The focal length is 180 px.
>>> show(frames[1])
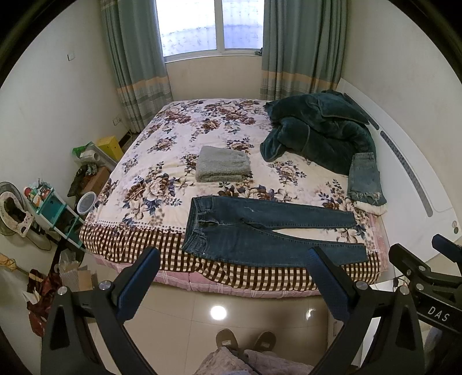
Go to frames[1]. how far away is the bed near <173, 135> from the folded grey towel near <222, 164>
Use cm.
64.4

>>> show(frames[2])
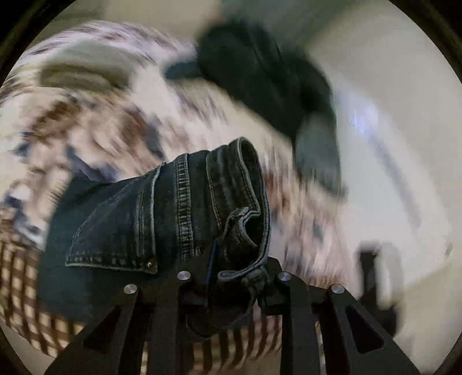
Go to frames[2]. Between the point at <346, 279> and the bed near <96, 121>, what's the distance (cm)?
88.8

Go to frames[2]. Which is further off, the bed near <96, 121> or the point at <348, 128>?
point at <348, 128>

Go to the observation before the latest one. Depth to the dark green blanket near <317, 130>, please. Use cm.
100.2

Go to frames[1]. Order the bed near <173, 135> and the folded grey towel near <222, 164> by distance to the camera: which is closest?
folded grey towel

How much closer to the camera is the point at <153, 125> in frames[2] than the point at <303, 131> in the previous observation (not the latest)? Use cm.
62.4

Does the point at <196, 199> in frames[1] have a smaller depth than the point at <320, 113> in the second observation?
No.

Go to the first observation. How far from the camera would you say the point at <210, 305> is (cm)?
95.1

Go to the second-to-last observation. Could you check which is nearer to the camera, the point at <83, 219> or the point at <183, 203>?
point at <183, 203>

